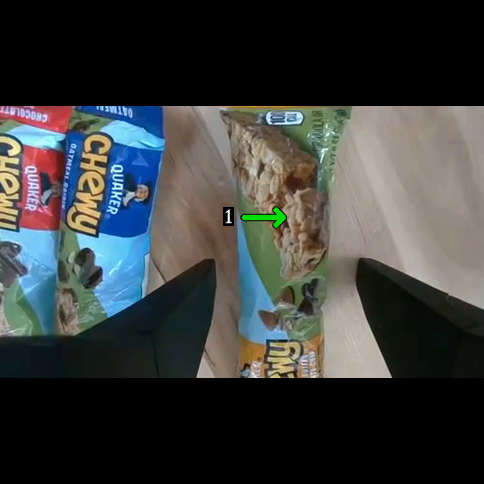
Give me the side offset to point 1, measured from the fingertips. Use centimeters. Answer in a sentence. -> The lateral shift required before the jaws line up with point 1 is 0.4 centimetres left.
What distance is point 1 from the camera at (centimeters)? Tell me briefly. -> Point 1 is at a depth of 7.6 centimetres.
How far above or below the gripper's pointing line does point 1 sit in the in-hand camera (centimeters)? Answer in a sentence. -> Viewed through the wrist-mounted camera, point 1 is displaced vertically from the gripper's boresight by 2.9 centimetres up.
